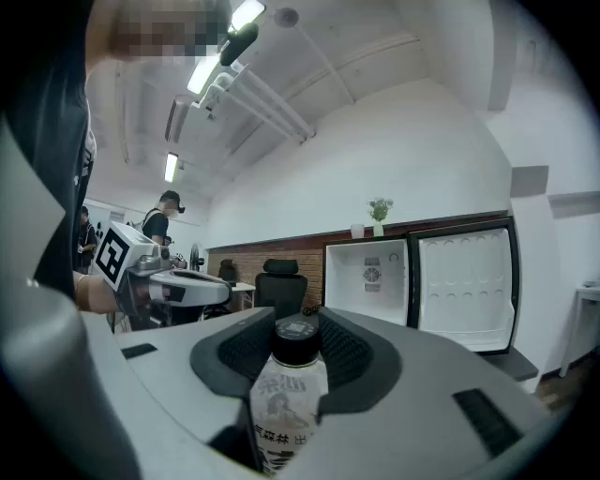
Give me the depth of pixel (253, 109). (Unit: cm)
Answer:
Roughly 133.7 centimetres.
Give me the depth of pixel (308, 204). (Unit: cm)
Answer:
Roughly 156.1 centimetres.
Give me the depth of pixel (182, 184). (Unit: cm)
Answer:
Roughly 342.1 centimetres.
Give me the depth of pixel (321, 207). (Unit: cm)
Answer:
Roughly 144.7 centimetres.
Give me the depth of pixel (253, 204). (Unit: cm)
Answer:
Roughly 236.6 centimetres.
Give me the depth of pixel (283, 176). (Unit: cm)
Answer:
Roughly 195.2 centimetres.
